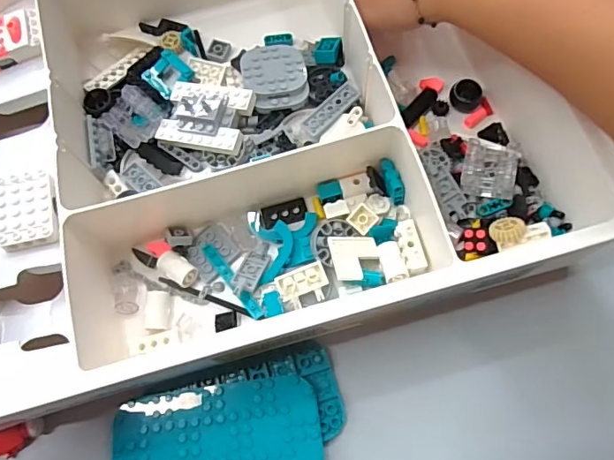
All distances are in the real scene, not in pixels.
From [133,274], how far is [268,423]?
0.133 meters

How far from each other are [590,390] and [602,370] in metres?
0.016

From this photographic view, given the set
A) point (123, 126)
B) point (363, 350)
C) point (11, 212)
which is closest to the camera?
point (11, 212)

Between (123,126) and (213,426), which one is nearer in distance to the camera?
(213,426)

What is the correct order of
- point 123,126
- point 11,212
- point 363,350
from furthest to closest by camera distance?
point 123,126 > point 363,350 > point 11,212

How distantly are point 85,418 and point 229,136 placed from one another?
21.1 centimetres

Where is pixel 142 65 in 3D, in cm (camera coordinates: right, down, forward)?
(-13.0, -13.0, 38.6)

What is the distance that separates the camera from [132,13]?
0.399m

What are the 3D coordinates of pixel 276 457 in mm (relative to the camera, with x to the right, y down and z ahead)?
(-19, 135, 301)

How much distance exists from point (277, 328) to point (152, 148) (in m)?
0.179

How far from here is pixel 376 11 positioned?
323mm

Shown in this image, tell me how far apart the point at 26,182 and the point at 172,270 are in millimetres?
103

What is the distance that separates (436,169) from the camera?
336 millimetres

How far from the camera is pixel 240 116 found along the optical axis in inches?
14.04

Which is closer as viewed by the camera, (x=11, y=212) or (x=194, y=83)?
(x=11, y=212)

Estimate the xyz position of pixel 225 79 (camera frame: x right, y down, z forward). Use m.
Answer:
(-0.064, -0.119, 0.385)

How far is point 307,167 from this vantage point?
352mm

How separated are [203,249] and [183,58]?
0.532 feet

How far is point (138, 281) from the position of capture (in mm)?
337

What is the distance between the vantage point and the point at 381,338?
0.331 meters

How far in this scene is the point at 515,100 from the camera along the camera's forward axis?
1.175ft

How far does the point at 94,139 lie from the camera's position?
356mm

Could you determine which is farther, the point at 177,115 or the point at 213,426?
the point at 177,115
